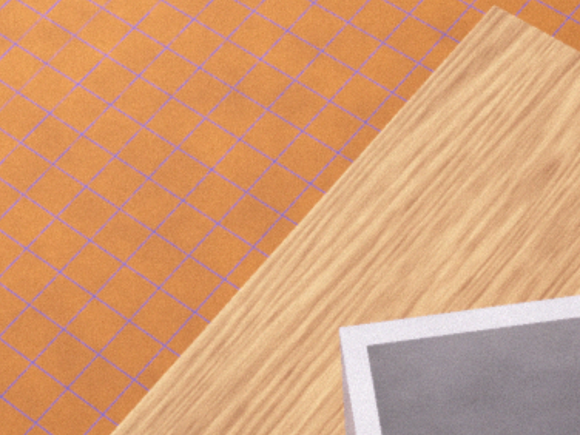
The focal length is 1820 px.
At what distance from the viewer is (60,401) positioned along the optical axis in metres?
1.68

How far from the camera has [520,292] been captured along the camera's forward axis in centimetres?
97.7

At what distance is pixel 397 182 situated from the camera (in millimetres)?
1017

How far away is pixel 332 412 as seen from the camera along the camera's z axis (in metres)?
0.95
